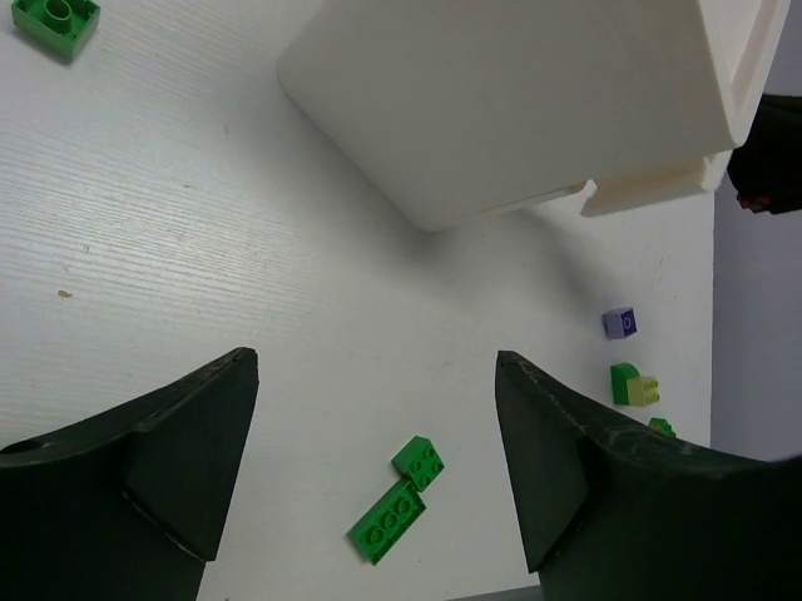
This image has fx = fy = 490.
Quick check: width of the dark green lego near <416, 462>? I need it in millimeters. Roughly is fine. It measures about 37 millimeters.
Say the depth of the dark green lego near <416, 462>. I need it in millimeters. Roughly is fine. The dark green lego near <416, 462> sits about 401 millimeters away.
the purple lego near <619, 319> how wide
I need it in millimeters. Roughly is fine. Best guess: 38 millimeters.
